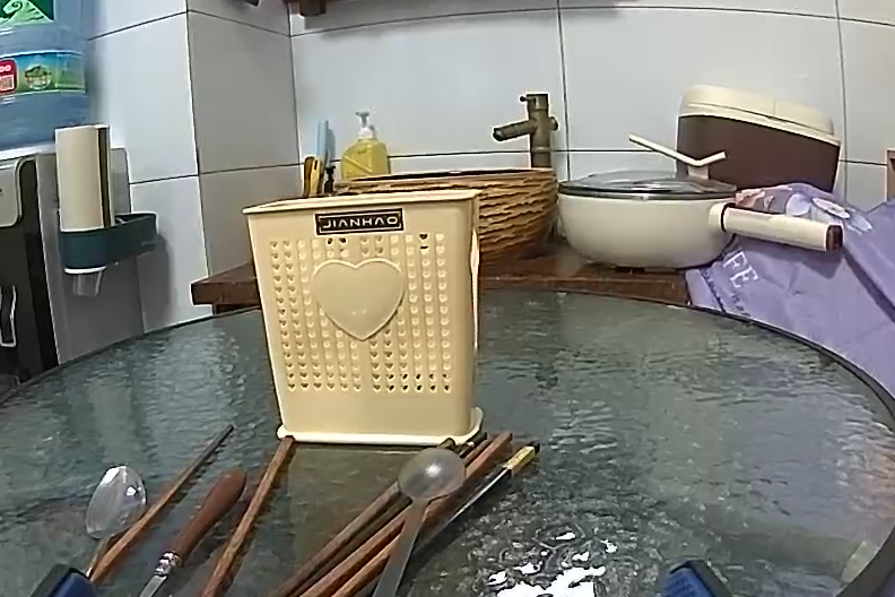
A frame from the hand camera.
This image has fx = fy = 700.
**Which side should I shove the wooden-handled spoon at <209, 512> from, right or left, so it slides out of the frame across the closer side edge?
A. right B. left**
A. right

**Would the wooden-handled spoon at <209, 512> be on the left or right hand side of a person facing the camera head-on?
A. left B. right**
B. right

